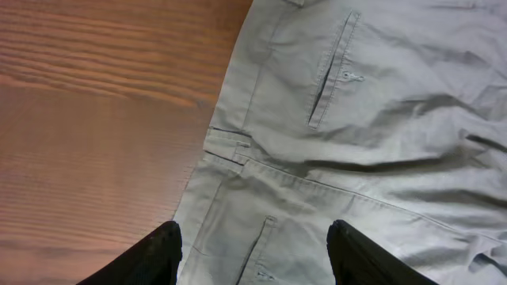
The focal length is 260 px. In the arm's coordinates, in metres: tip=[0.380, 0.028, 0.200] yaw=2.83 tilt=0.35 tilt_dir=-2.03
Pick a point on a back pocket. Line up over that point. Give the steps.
Back pocket: at (337, 75)
Where the gripper would land: (244, 152)
Gap right in the picture: about 0.106 m
Gap up in the picture: about 0.090 m
Picture right, in the arm's axes = (cos(yaw), sin(yaw)) = (cos(2.83), sin(2.83)) = (-0.952, 0.307)
Picture up, in the arm's axes = (-sin(yaw), cos(yaw)) = (-0.307, -0.952)
Move = gap right * picture right + gap up * picture up = 0.106 * (-0.952, 0.307) + 0.090 * (-0.307, -0.952) = (-0.129, -0.053) m
New position = tip + move = (0.380, 0.028) + (-0.129, -0.053) = (0.251, -0.025) m
Length of the move = sqrt((-0.129)^2 + (-0.053)^2) = 0.139 m
Already lined up (within 0.02 m)? 0.139 >= 0.02, so no
